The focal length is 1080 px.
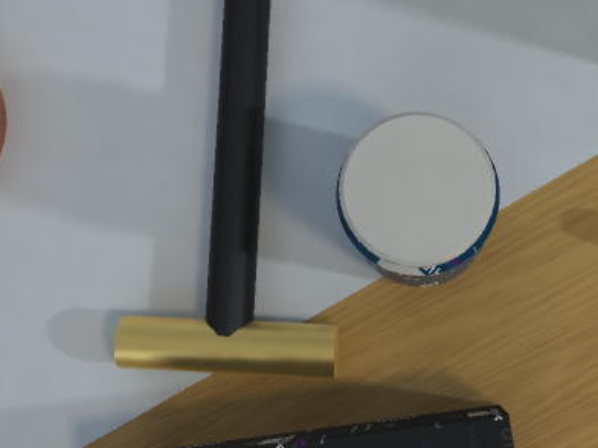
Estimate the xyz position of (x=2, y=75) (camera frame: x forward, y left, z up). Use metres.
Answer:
(0.591, 0.163, 0.082)

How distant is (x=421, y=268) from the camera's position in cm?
44.7

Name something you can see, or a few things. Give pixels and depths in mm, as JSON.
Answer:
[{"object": "hammer", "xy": [237, 176], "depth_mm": 543}, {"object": "jar", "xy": [418, 197], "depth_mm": 433}]

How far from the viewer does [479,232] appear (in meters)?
0.430

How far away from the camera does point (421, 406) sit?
546mm

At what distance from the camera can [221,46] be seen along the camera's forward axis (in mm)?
558

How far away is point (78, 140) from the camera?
0.582 metres

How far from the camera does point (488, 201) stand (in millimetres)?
429

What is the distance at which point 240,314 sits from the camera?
537 mm

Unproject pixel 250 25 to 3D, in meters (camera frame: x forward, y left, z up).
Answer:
(0.552, 0.025, 0.103)

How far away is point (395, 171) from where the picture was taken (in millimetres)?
435
